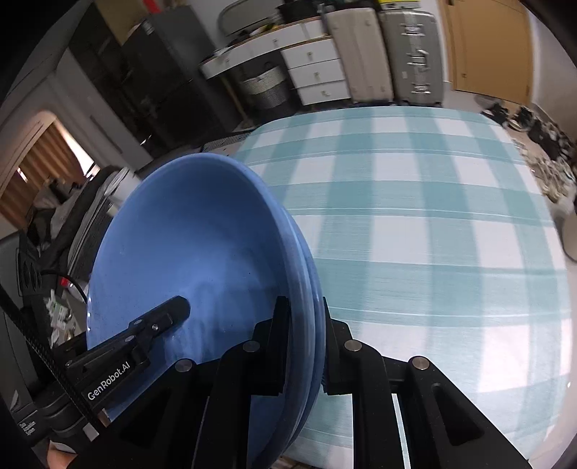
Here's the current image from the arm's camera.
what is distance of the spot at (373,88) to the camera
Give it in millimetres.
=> Close to 1101 millimetres.
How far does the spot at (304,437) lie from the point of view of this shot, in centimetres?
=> About 18.2 centimetres.
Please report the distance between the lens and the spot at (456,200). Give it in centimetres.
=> The spot at (456,200) sits about 26.3 centimetres away.
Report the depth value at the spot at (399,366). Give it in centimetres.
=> It's about 6.8 centimetres away.
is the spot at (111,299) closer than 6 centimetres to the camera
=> No
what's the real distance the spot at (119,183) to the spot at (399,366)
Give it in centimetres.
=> Estimated: 84.3 centimetres.
